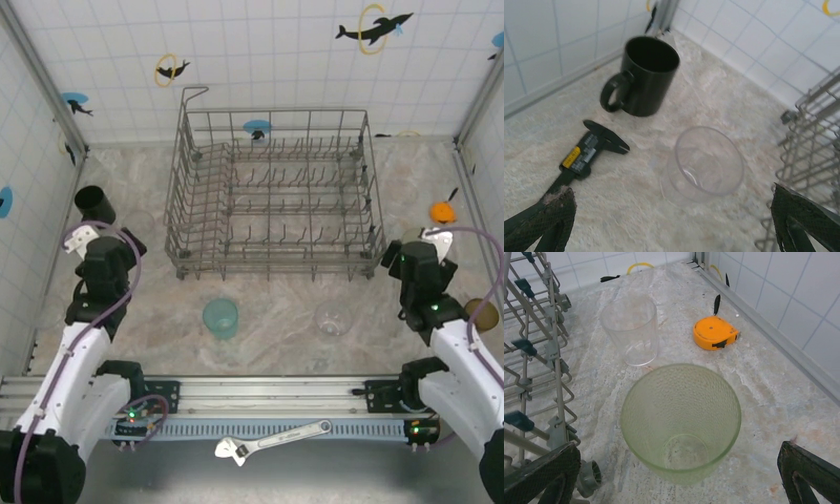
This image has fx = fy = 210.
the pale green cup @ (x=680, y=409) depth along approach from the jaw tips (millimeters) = 97
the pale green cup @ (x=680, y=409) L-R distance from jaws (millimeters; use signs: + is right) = +3
